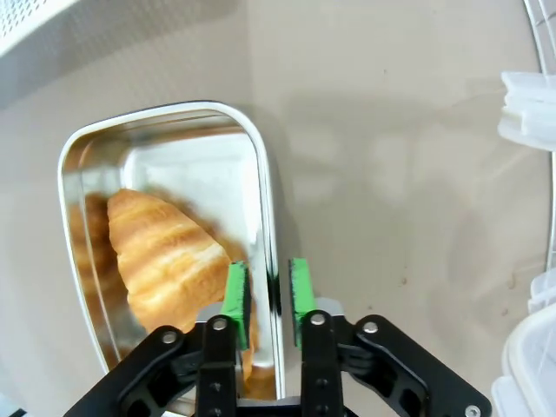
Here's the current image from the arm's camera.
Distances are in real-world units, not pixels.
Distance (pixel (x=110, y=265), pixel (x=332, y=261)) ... 5.7 inches
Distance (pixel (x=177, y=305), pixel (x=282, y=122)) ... 4.7 inches
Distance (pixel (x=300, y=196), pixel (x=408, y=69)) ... 3.9 inches
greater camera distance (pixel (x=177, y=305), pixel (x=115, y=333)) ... pixel (x=115, y=333)
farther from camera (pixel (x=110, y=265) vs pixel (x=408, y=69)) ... pixel (x=110, y=265)
